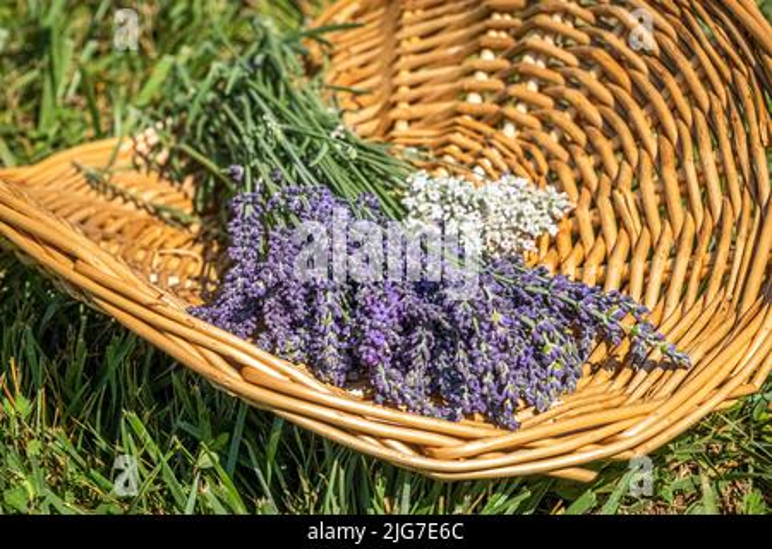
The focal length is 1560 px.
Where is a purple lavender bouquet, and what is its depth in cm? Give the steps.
Location: (414, 314)
Opposite edges: (229, 270), (685, 362)
Apparent size = √((685 - 229)² + (362 - 270)²) = 465 px
True size ≈ 22.5 cm
Distance from the camera = focal length × true size / apparent size = 1560 × 22.5 / 465 = 75.5 cm
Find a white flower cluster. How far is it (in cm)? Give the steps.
Location: (488, 210)
Opposite edges: (405, 198), (560, 218)
Apparent size = √((560 - 405)² + (218 - 198)²) = 156 px
True size ≈ 8.5 cm
Distance from the camera = focal length × true size / apparent size = 1560 × 8.5 / 156 = 85.0 cm
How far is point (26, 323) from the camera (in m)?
0.875
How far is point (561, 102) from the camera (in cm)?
92.9
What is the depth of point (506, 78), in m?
0.958
